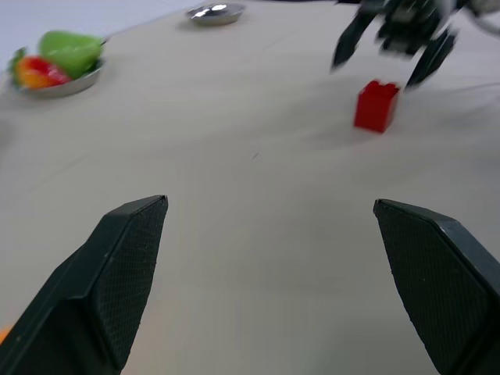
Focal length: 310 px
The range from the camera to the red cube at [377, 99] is 305 mm.
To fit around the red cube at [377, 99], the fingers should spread 36 mm.
